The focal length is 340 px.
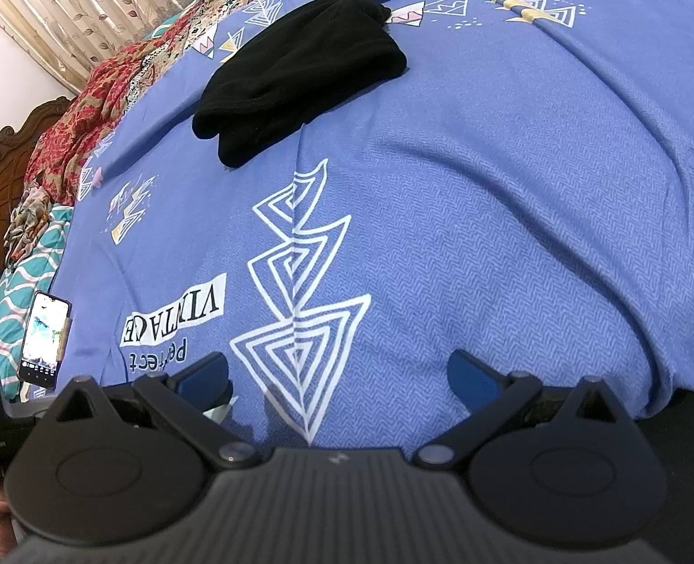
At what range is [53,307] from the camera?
15.70 inches

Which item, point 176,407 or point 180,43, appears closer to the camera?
point 176,407

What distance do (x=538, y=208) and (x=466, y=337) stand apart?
0.065 metres

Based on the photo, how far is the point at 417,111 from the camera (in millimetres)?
205

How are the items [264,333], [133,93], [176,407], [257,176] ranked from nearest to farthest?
[176,407] → [264,333] → [257,176] → [133,93]

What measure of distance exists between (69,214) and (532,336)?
1.004 metres

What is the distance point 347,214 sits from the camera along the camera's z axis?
200 mm

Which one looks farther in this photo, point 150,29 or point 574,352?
point 150,29

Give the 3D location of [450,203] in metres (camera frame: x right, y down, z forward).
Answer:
(0.053, -0.040, 0.164)

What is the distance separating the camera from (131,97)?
0.629m

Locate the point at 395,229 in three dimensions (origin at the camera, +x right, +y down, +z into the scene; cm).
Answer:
(2.6, -2.8, 17.7)

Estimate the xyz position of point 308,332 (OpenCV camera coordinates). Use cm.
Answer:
(-2.0, 2.7, 17.5)

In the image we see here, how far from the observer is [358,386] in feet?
0.496

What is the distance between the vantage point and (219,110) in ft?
0.891

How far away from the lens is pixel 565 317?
0.119 m

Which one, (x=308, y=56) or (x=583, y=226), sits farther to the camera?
(x=308, y=56)

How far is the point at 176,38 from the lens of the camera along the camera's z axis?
61.7 centimetres

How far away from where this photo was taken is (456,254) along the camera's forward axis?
153mm

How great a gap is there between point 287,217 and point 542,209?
0.165 meters

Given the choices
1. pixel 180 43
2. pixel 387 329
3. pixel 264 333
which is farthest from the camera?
pixel 180 43

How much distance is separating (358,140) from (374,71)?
3.23 inches

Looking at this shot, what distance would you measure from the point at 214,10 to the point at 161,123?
1.093 ft

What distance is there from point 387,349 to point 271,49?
326mm
